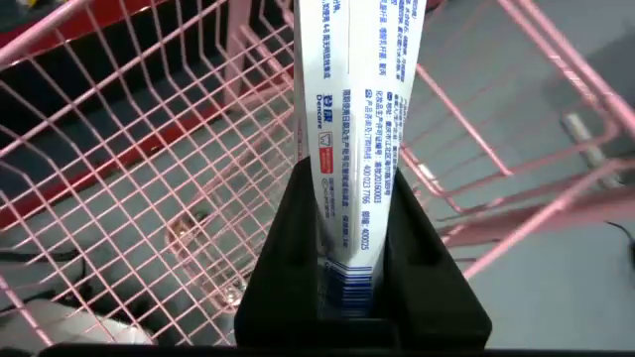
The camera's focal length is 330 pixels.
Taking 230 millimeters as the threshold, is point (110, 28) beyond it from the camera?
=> yes
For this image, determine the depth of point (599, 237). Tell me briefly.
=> Estimated at 1062 millimeters.
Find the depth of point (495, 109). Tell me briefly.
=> Maybe 1115 millimeters.
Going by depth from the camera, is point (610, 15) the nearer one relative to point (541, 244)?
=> no
